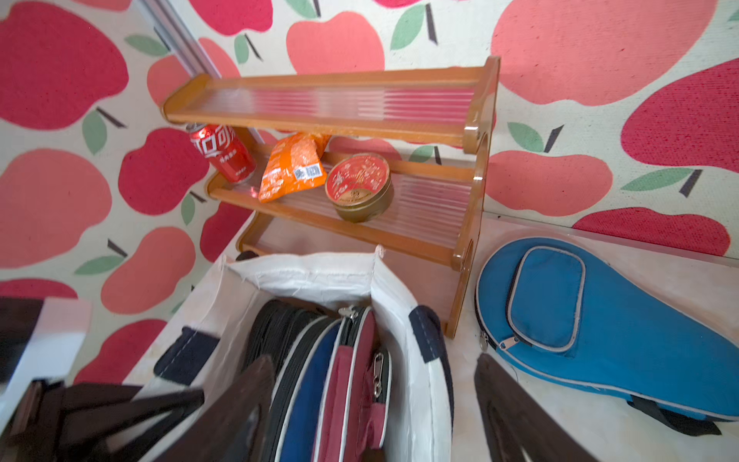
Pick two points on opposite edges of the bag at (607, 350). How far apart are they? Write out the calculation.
Physical size ~ 14.8 cm
Edge pixels: (589, 391), (636, 286)
Size in pixels = sqrt((636 - 589)**2 + (391 - 286)**2) = 115 px
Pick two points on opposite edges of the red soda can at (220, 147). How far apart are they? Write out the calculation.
Physical size ~ 6.1 cm
Edge pixels: (208, 159), (235, 136)
Size in pixels = sqrt((235 - 208)**2 + (159 - 136)**2) = 35 px
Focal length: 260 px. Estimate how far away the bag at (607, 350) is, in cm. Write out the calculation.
Depth = focal length * physical size / size in pixels = 260 * 14.8 / 115 = 33.5 cm
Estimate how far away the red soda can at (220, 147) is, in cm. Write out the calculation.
Depth = focal length * physical size / size in pixels = 260 * 6.1 / 35 = 45.3 cm
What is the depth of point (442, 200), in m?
0.374
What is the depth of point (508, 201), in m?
0.494
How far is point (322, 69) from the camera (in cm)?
46.0
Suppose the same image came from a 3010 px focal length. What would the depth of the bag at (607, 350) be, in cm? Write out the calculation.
Depth = focal length * physical size / size in pixels = 3010 * 14.8 / 115 = 387.4 cm
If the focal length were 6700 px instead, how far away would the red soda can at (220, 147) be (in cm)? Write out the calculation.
Depth = focal length * physical size / size in pixels = 6700 * 6.1 / 35 = 1167.7 cm
